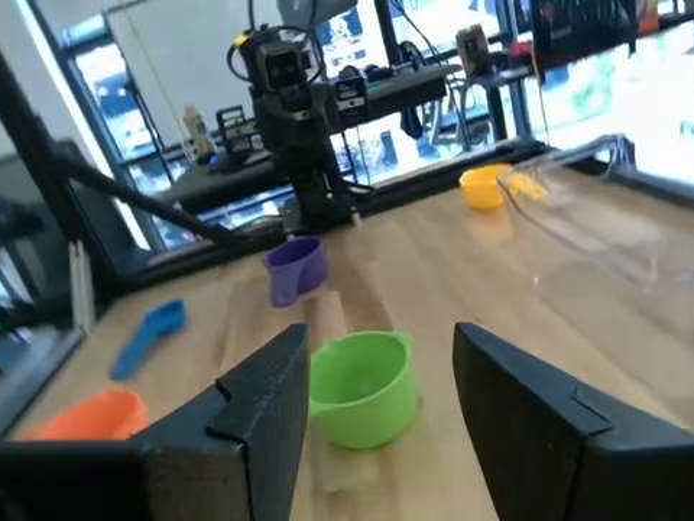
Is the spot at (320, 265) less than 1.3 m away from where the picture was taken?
Yep.
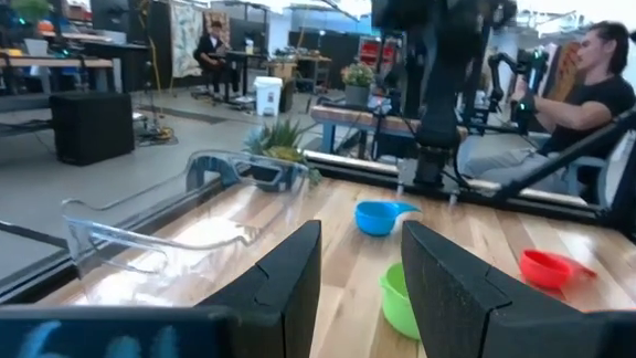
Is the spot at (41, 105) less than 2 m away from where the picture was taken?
Nope.
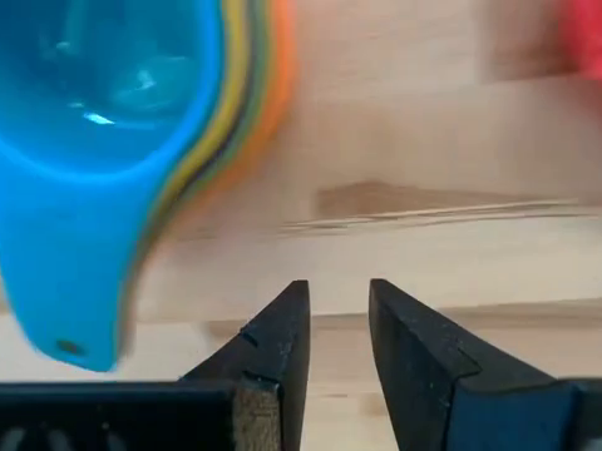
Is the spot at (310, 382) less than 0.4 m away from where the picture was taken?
Yep.
